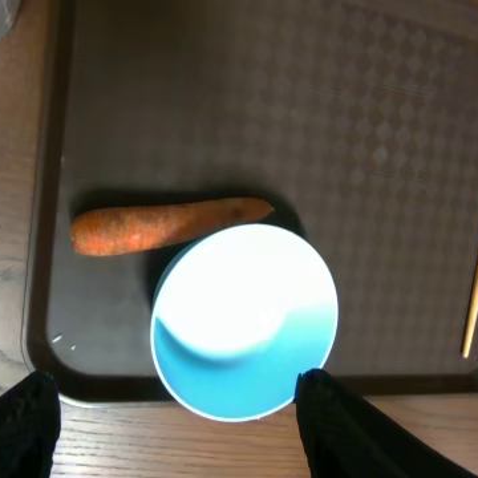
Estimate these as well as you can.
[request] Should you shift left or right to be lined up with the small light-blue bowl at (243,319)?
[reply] Right, I think.
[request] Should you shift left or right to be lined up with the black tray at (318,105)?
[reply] Right, I think.
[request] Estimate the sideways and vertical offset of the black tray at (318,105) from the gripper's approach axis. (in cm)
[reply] You'd move 10.0 centimetres right and 2.4 centimetres up.
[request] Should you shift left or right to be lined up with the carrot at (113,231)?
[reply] Left, I think.
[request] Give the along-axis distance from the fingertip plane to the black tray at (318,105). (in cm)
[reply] Still 24.1 centimetres.
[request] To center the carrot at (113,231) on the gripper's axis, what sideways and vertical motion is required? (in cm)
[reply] Shift 3.4 centimetres left and 3.2 centimetres down.
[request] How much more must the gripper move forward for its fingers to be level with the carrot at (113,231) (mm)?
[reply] Roughly 152 millimetres.
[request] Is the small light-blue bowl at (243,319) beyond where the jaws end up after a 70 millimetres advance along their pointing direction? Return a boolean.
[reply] true
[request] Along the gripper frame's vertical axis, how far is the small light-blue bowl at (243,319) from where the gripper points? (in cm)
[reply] Shift 11.3 centimetres down.
